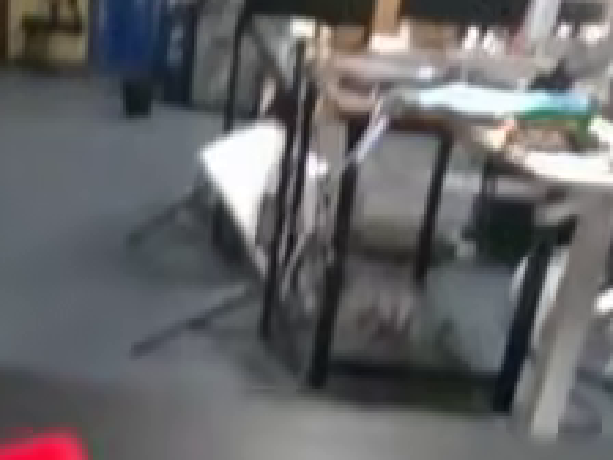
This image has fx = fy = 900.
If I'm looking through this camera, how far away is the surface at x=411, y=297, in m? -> 3.109m, roughly.
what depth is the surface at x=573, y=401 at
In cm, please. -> Somewhere near 256.8cm.
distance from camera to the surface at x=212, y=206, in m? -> The depth is 3.807m.
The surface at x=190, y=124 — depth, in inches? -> The depth is 222.8in.
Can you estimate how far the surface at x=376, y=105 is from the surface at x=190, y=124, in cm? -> Straight line: 361.1cm.
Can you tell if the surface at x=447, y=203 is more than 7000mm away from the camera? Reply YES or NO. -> NO
